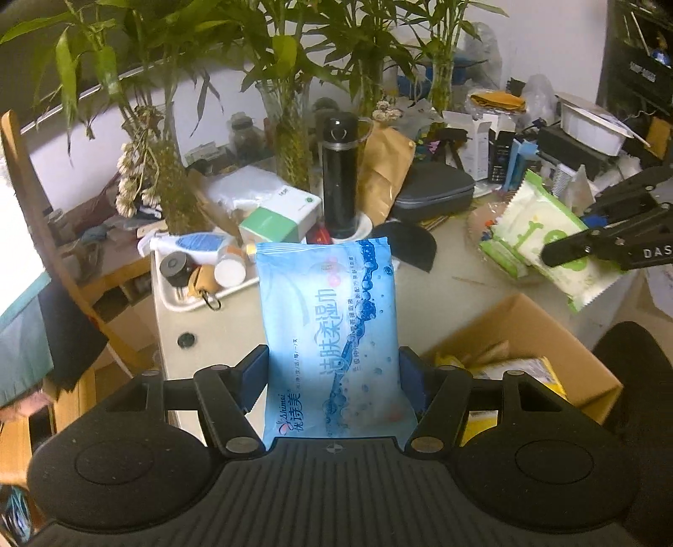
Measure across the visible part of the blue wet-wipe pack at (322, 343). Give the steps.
Physical size ≈ 6.3 cm
Endpoints: (268, 346), (397, 340)
Apparent size = sqrt((397 - 268)^2 + (346 - 340)^2) = 129 px
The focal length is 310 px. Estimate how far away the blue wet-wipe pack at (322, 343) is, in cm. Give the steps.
Distance from the camera = focal length * physical size / apparent size = 310 * 6.3 / 129 = 15.1 cm
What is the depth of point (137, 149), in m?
0.306
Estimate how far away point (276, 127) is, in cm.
55.5
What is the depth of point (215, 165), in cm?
85.0
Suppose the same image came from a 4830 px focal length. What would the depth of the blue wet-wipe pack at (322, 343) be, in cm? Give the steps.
Distance from the camera = focal length * physical size / apparent size = 4830 * 6.3 / 129 = 235.9 cm
